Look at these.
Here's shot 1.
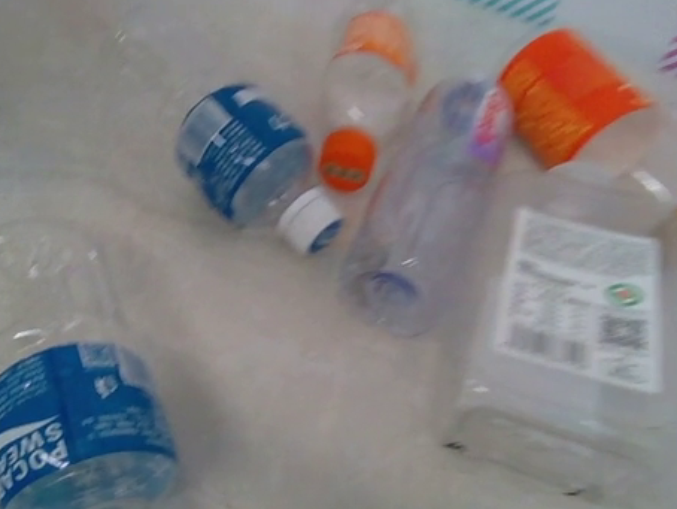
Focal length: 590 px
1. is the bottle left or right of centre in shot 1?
Left
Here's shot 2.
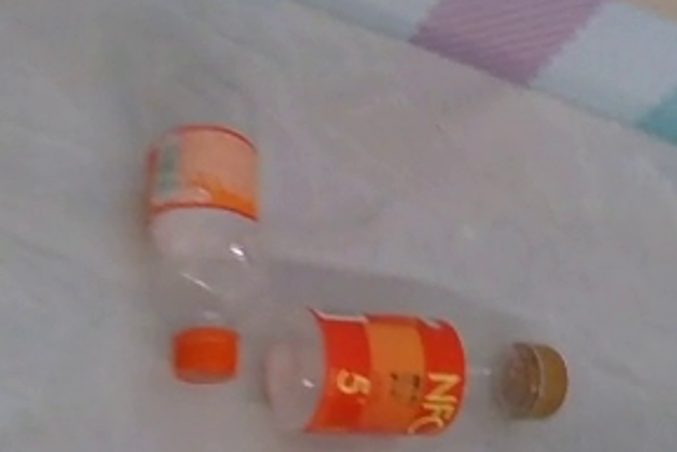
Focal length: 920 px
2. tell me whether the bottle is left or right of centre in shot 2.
Left
